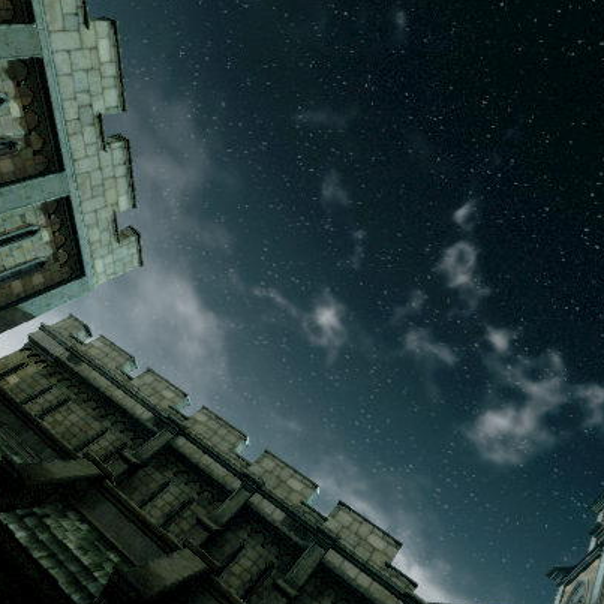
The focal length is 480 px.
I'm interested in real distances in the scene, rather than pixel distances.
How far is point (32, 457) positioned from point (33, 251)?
5593 millimetres

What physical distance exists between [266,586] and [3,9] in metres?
15.1

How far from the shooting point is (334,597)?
12370mm

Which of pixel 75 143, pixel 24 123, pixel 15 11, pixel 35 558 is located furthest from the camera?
pixel 75 143

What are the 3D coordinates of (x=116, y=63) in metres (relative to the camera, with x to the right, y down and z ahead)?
(-4.85, -6.01, 12.86)

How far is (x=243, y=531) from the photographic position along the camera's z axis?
44.7ft

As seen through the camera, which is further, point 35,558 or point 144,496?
point 144,496

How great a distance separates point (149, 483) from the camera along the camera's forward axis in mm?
14522

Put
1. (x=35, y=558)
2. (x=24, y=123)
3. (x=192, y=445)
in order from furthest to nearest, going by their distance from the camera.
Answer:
(x=192, y=445), (x=24, y=123), (x=35, y=558)

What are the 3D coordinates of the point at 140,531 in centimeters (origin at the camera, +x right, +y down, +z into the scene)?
(-367, 520, 1005)

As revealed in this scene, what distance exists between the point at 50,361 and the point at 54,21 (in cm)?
1208

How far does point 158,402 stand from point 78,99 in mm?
9962

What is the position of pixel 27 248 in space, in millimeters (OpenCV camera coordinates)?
(-7472, -1382, 12787)

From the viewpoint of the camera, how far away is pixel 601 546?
21.0m

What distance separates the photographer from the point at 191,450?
50.9ft

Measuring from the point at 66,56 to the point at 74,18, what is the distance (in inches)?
31.5

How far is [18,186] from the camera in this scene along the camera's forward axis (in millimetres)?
11770

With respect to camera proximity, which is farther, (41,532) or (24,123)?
(24,123)

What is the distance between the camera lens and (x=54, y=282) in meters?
13.9

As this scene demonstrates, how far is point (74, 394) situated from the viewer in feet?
56.3

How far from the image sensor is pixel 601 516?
26133mm

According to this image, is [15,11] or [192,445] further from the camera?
[192,445]

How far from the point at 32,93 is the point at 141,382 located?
1016cm
